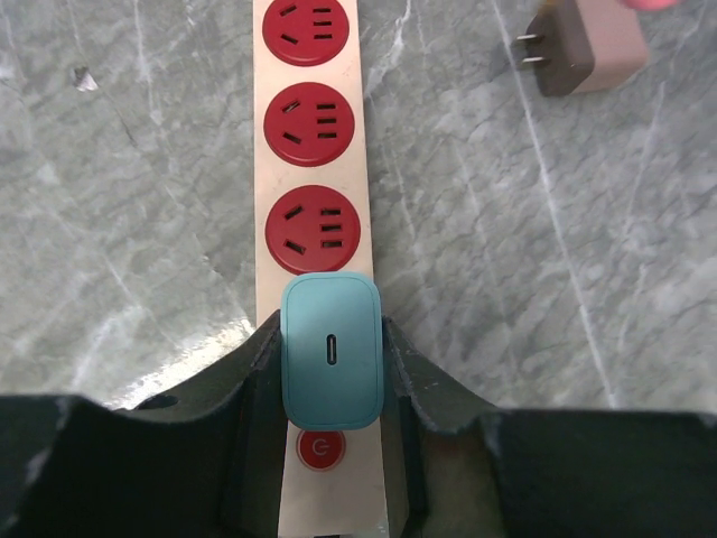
Question: how big is the teal plug at column 332, row 351 lengthwise
[centimeters] Roughly is fine. Leave out the unit.
Answer: 4

Question: Can you measure the teal plug at column 332, row 351 to the strip at column 310, row 146 in centimeters? Roughly is fine. Leave out the unit.
Answer: 8

